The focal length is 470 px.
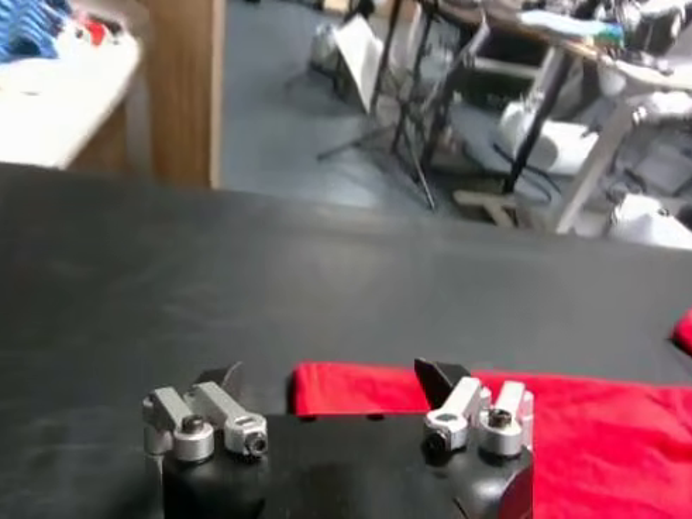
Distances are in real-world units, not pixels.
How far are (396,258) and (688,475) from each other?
23.4 centimetres

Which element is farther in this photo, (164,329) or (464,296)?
(464,296)

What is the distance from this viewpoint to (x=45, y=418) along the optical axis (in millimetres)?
225

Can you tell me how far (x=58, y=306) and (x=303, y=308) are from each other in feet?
0.527

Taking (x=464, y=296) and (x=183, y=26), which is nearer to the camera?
(x=464, y=296)

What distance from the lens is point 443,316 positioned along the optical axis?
359 millimetres

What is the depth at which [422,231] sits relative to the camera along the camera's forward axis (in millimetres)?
447

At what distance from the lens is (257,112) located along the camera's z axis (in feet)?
8.560

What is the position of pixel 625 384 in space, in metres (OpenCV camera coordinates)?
(0.189, 0.085, 0.328)

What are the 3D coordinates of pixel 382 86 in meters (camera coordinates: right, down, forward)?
(0.240, -1.161, 3.170)

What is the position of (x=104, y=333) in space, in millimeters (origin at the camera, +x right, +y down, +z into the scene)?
(-148, 45, 274)

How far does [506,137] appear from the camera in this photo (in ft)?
9.282

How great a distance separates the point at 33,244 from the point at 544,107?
226.6cm

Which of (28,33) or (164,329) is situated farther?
(28,33)

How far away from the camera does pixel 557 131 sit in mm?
2600

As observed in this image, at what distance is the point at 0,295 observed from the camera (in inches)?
10.95

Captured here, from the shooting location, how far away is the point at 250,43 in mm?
3667

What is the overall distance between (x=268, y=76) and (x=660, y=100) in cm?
223.4

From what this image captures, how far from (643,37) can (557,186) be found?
752 millimetres

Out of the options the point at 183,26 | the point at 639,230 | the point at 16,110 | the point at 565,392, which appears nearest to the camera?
the point at 565,392

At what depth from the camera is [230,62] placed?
3.202 metres

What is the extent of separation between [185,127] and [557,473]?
2.738 feet

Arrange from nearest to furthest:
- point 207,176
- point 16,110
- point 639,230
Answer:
point 16,110
point 207,176
point 639,230
